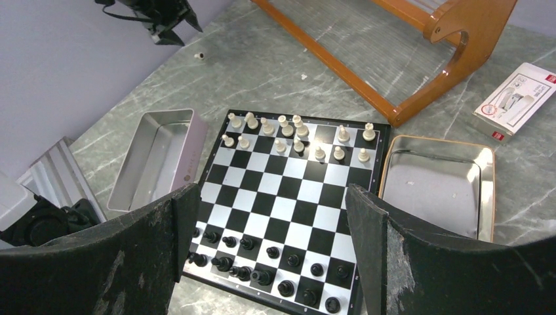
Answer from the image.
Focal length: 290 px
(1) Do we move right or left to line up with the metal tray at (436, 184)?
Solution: Right
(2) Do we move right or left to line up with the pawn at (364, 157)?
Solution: Right
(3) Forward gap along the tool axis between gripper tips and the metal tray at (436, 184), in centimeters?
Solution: 13.5 centimeters
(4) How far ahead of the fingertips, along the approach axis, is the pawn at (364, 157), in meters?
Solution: 0.178 meters
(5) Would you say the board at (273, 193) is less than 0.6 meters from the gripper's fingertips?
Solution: Yes
